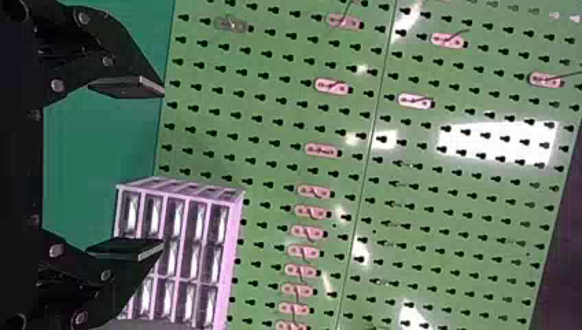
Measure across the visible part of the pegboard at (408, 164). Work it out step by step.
Actual span ≈ 98.2 cm
Edges: (158, 164), (568, 164)
Span in the image = 568 − 158 = 410 px
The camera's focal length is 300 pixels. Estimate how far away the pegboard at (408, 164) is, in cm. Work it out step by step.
Distance from the camera = focal length × actual span / span in the image = 300 × 98.2 / 410 = 71.9 cm
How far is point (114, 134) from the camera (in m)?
0.514
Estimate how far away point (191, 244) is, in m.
0.554
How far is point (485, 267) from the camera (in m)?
0.731
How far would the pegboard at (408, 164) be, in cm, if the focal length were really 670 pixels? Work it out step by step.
Distance from the camera = focal length × actual span / span in the image = 670 × 98.2 / 410 = 160.5 cm
